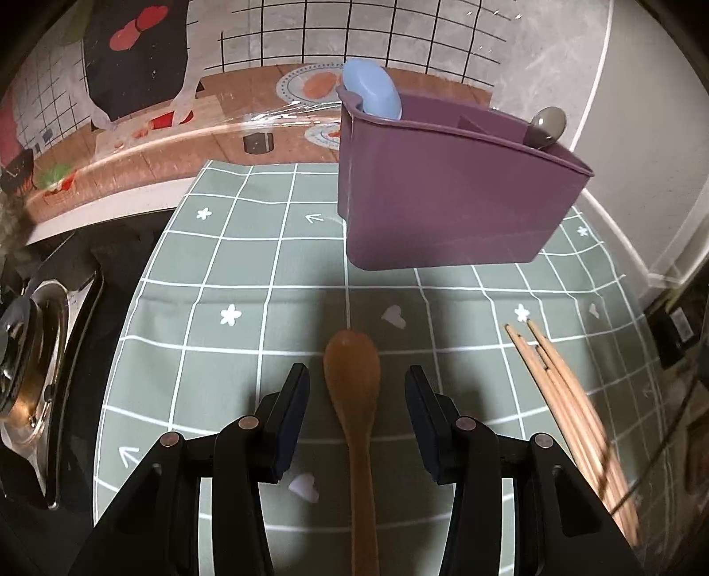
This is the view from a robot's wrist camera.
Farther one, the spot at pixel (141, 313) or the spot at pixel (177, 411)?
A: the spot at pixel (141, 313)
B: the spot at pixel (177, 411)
A: the spot at pixel (141, 313)
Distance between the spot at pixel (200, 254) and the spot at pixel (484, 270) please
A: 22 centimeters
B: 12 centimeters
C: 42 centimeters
A: 22 centimeters
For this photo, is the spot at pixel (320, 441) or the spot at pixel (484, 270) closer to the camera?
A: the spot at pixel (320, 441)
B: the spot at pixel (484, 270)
A: the spot at pixel (320, 441)
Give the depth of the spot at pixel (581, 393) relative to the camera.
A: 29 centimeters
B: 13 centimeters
B: 13 centimeters
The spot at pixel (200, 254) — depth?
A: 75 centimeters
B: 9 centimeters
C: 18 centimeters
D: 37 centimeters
C: 18 centimeters
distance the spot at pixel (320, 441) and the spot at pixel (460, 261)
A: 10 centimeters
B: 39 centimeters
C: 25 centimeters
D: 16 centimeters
D: 16 centimeters
